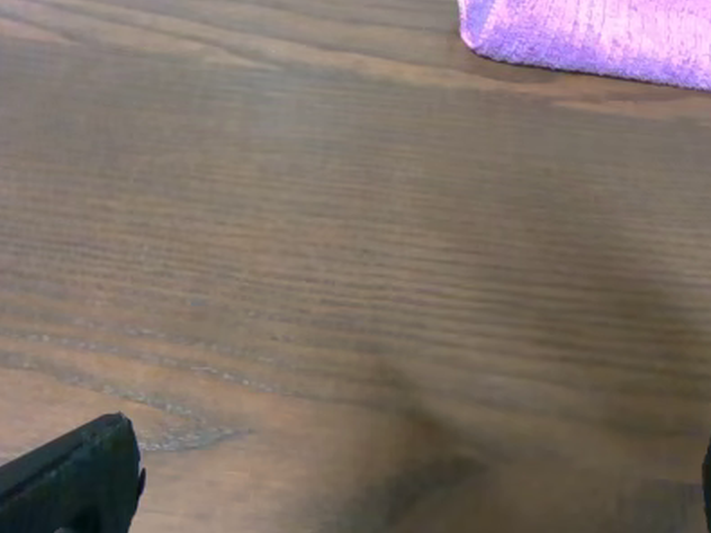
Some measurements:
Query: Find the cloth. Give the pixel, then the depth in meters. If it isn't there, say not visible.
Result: [692, 13], 0.269 metres
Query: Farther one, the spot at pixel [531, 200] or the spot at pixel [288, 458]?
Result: the spot at pixel [531, 200]
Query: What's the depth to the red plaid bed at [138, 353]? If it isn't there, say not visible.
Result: not visible
